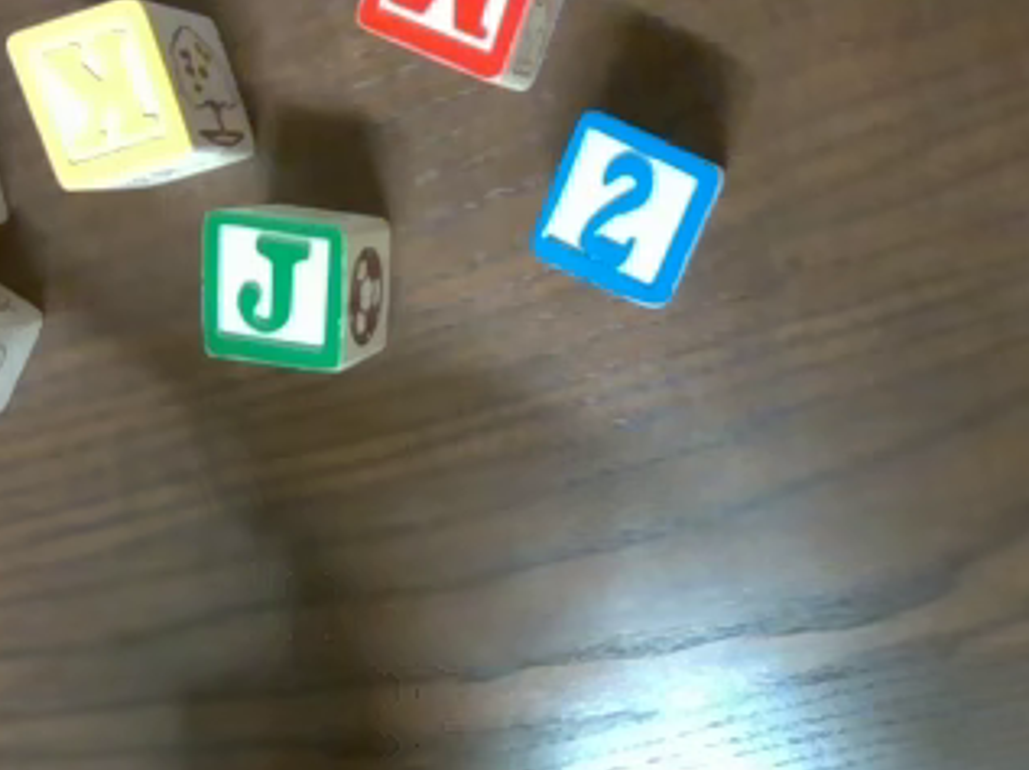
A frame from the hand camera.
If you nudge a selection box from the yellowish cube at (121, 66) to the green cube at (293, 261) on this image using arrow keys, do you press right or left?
right
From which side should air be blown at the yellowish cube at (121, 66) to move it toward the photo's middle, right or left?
left
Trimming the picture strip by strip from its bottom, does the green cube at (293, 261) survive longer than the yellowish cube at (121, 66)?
no
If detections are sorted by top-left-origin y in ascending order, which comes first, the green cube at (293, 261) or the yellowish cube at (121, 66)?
the yellowish cube
